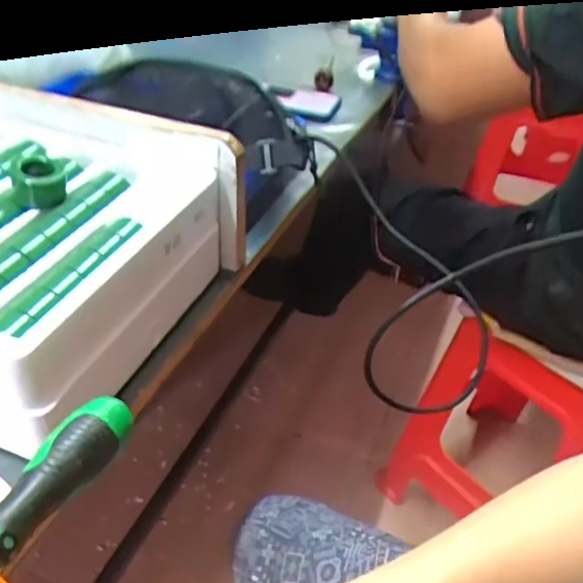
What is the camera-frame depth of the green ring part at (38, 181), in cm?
50.1
